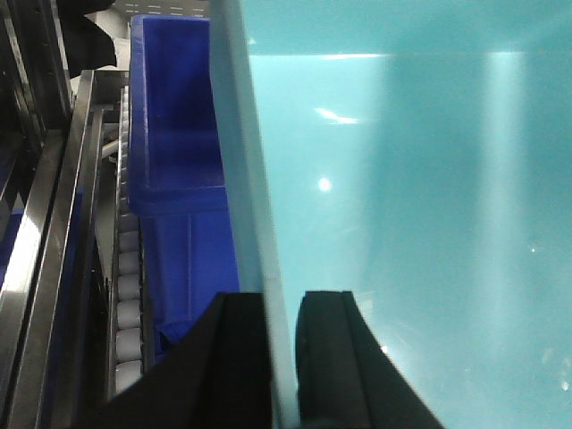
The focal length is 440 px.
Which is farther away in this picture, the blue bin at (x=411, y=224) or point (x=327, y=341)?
The blue bin at (x=411, y=224), by depth.
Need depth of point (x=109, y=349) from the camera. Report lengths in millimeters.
Roughly 469 mm from the viewpoint.
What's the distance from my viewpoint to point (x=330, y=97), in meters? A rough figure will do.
Depth: 0.24 m.
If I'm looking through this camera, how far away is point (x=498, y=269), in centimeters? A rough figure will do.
22 cm.
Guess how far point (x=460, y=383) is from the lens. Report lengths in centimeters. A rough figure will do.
Roughly 21 cm.
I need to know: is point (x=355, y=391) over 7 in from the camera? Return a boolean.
False
